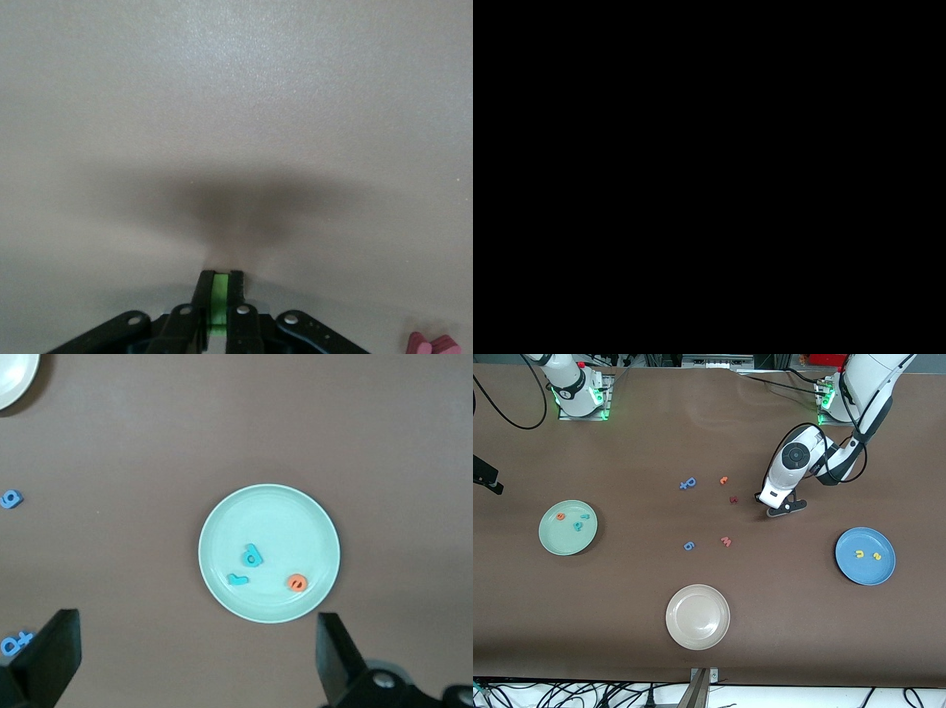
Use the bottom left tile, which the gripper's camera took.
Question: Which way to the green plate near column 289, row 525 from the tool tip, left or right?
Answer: Right.

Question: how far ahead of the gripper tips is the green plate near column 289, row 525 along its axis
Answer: 41.3 cm.

